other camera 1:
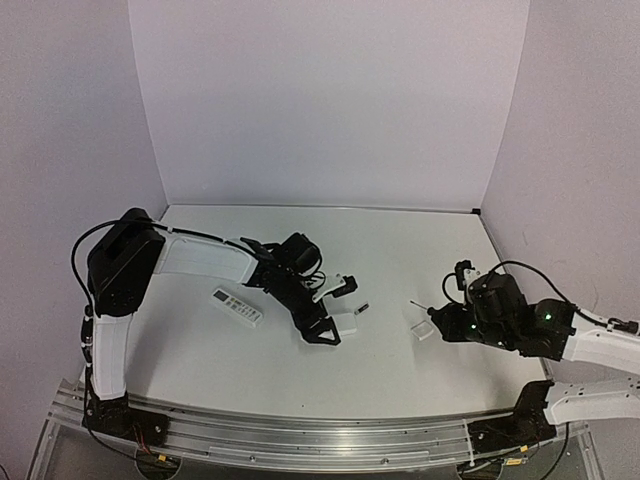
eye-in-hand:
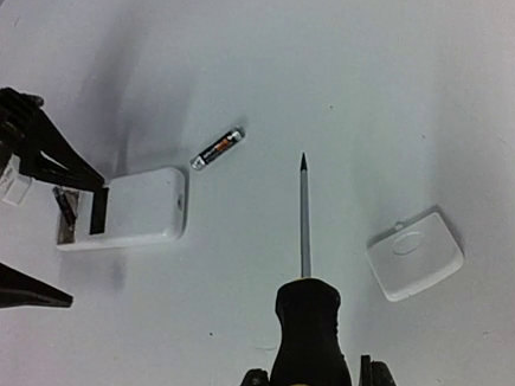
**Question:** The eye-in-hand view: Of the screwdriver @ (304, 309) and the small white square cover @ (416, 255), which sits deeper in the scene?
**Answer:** the small white square cover

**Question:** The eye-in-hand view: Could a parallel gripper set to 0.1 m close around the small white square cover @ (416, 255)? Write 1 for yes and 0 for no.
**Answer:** 1

